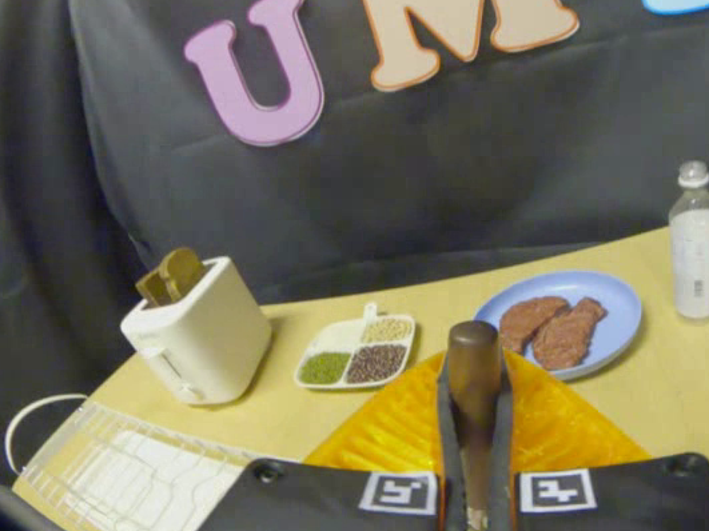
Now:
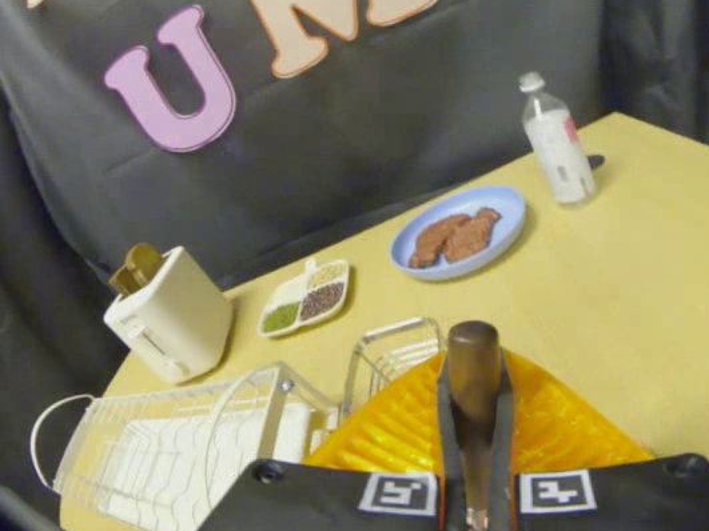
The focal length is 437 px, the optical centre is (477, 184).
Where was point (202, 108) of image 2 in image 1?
[285, 103]
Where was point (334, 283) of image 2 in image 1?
[394, 345]
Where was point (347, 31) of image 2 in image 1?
[466, 50]
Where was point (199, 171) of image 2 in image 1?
[269, 169]
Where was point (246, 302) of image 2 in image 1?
[288, 327]
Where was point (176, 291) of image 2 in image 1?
[210, 311]
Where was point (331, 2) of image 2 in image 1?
[453, 11]
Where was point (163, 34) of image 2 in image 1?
[255, 12]
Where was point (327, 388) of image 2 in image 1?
hidden
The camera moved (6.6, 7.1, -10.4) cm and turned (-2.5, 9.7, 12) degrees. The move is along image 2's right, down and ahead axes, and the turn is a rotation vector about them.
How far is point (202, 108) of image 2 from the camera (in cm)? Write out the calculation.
Match in image 1: (285, 103)
Lens distortion: too large to triangulate
Estimated depth: about 75.1 cm
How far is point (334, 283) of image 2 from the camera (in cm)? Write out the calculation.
Match in image 1: (394, 345)
Lens distortion: too large to triangulate
Estimated depth: about 60.8 cm
